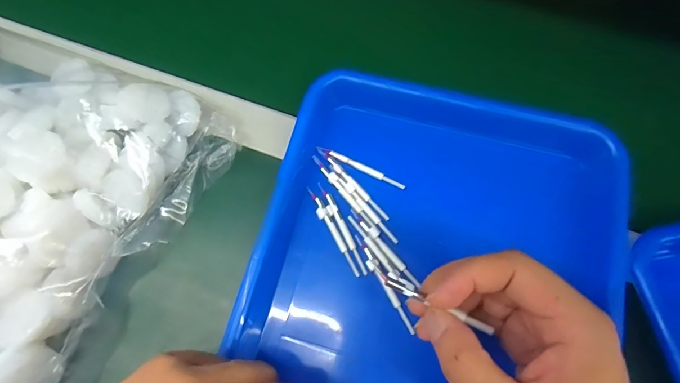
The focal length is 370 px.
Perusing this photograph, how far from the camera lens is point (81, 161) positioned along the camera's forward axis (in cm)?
27.2

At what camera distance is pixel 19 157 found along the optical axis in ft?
0.92

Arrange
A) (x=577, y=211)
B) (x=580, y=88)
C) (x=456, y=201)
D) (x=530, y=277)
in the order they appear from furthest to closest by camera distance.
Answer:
(x=580, y=88)
(x=456, y=201)
(x=577, y=211)
(x=530, y=277)

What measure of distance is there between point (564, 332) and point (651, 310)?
0.12 meters

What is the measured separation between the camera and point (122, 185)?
278mm

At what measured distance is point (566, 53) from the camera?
0.72m

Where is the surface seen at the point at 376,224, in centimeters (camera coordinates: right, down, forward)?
(2.8, 2.6, 28.7)

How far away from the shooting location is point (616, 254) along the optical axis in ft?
0.82

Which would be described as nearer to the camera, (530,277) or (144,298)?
(530,277)

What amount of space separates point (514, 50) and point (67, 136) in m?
0.79

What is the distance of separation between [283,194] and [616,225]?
0.24m

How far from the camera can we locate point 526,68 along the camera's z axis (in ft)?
2.51

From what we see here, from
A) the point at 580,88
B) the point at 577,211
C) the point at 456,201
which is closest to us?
the point at 577,211

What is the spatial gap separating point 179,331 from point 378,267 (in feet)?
0.52

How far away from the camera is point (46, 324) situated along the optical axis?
254 millimetres

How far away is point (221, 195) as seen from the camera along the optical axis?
30.7 centimetres

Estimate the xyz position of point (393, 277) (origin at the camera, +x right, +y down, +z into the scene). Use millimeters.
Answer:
(39, 63, 272)

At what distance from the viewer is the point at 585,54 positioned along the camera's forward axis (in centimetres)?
69.8

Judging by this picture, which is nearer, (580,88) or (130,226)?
(130,226)

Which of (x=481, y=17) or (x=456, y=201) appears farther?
(x=481, y=17)

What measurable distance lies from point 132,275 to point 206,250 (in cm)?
5.8

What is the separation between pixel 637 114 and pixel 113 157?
30.64 inches

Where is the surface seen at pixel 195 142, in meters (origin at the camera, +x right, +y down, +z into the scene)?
(-0.117, -0.040, 0.300)
